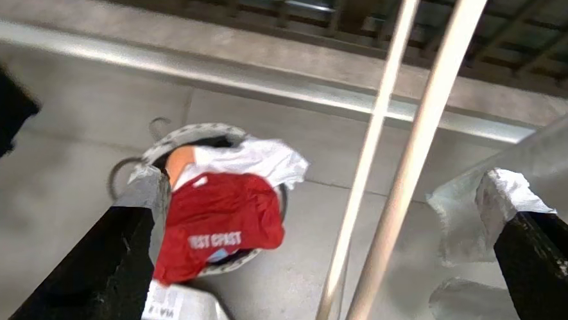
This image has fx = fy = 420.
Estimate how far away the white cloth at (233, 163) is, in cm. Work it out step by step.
True span ~ 28.8 cm
Edges: (189, 164), (308, 162)
Apparent span = sqrt((308 - 189)**2 + (164 - 162)**2) = 119 px
Depth = focal length * true span / apparent span = 420 * 28.8 / 119 = 101.6 cm
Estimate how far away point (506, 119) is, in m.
1.132
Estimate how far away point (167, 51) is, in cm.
110.3
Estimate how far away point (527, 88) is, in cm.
111.5
